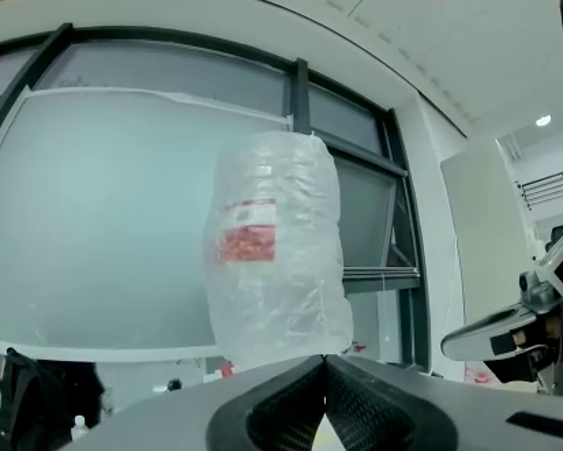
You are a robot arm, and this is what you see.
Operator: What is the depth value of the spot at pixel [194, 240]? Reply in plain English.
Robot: Approximately 0.896 meters.
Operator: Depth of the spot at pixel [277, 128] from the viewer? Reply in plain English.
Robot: Roughly 1.235 meters from the viewpoint.
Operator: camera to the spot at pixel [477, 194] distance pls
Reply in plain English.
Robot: Roughly 0.953 meters from the viewpoint.
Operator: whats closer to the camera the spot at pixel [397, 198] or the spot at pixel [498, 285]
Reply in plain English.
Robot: The spot at pixel [498, 285] is in front.
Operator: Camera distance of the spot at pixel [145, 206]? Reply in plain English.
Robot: Close to 0.856 meters.
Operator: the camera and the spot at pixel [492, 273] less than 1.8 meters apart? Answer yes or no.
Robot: yes
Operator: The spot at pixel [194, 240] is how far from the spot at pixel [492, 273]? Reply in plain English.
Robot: approx 1.608 meters
